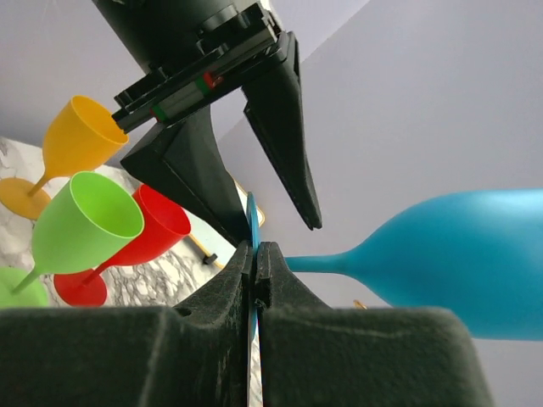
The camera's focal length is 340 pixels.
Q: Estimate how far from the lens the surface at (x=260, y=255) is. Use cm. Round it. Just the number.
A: 12
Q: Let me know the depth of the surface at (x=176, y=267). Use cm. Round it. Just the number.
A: 66
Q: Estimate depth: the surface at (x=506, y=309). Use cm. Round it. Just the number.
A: 15
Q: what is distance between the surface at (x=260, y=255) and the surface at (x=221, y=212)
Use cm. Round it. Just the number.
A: 6
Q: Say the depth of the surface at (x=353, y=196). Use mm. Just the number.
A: 819
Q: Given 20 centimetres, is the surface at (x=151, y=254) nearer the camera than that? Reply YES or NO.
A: NO
